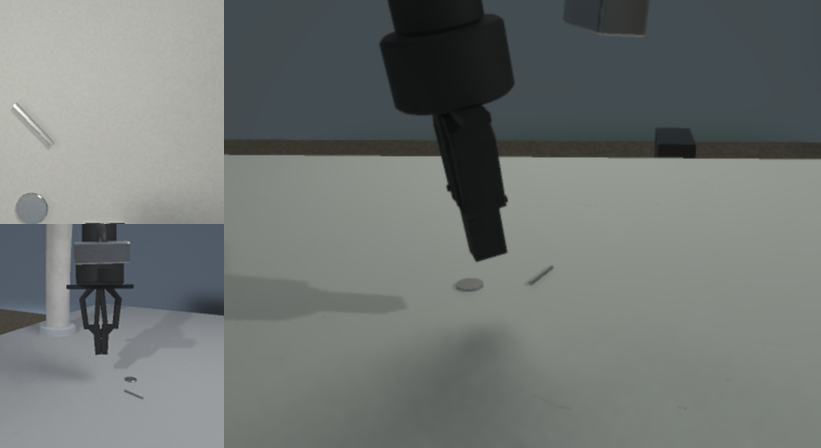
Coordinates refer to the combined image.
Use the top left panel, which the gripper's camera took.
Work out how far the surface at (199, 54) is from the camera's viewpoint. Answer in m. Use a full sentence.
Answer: Along the camera's viewing axis, the surface at (199, 54) is 0.179 meters out.
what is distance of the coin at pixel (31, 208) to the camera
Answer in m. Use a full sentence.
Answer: The estimated depth of the coin at pixel (31, 208) from the camera is 0.188 meters.
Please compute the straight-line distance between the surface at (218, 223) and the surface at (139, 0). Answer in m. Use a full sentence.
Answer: The actual distance between the surface at (218, 223) and the surface at (139, 0) is close to 0.145 meters.
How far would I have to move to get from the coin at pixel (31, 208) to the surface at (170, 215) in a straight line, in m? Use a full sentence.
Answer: The estimated distance from the surface at (170, 215) to the coin at pixel (31, 208) is 0.089 meters.
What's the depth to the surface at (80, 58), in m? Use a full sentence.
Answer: The surface at (80, 58) lies at roughly 0.180 meters from the camera.
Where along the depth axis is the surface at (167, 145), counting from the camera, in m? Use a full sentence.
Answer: The depth of the surface at (167, 145) is 0.185 meters.
